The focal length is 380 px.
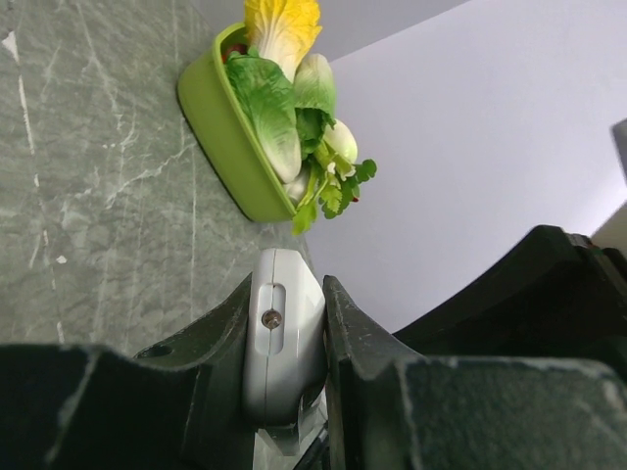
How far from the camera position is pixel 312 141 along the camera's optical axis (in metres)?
0.542

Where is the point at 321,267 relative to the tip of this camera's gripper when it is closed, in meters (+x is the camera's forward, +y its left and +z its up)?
(0.699, -0.027, -0.049)

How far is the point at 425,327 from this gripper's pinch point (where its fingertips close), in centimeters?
6.5

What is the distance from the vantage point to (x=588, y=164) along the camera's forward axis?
71.4cm

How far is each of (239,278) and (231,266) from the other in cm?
2.0

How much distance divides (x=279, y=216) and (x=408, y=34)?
57.9 cm

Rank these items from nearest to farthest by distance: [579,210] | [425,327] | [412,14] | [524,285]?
1. [524,285]
2. [425,327]
3. [579,210]
4. [412,14]

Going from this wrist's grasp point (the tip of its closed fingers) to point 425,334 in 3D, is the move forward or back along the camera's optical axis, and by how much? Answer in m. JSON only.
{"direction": "forward", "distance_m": 0.020}

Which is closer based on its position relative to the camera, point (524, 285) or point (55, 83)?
point (524, 285)

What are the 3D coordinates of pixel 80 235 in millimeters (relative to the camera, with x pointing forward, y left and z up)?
(278, 169, 1)

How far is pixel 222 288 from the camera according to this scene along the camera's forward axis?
442mm

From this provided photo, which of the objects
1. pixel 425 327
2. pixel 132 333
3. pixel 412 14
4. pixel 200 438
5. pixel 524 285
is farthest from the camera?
pixel 412 14

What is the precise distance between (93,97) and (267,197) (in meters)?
0.232

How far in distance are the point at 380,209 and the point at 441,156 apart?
0.542ft

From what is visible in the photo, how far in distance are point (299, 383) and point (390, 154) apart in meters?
0.783

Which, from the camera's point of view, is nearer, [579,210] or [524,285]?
[524,285]

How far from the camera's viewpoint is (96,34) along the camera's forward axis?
0.369 m

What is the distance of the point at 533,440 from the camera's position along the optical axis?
30 mm

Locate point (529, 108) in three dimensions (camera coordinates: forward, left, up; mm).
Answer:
(751, -430, 256)

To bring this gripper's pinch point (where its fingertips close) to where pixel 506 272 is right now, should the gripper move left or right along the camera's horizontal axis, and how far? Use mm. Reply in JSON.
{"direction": "right", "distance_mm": 85}

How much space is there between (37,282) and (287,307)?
0.702ft

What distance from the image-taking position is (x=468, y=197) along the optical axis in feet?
2.529

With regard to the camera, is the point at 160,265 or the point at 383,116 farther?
the point at 383,116

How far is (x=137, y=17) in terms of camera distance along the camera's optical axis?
0.455 metres

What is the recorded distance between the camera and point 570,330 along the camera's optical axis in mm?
143

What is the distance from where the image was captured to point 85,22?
36.1 centimetres

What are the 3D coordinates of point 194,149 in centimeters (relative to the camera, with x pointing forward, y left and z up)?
(48.4, 14.9, 11.1)
